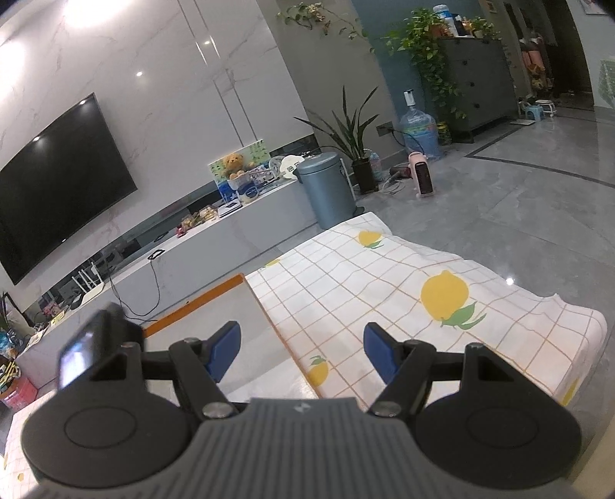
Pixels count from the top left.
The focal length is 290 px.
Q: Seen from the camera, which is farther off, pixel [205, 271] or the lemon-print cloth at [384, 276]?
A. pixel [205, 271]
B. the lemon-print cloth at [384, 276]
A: A
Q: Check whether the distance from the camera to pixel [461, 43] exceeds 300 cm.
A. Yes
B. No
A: B
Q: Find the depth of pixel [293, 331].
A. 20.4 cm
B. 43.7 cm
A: B
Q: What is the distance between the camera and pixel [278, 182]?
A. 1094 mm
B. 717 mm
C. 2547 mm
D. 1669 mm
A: D
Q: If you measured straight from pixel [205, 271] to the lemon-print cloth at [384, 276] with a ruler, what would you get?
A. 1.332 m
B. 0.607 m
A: A
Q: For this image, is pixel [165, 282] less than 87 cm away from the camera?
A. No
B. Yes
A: A
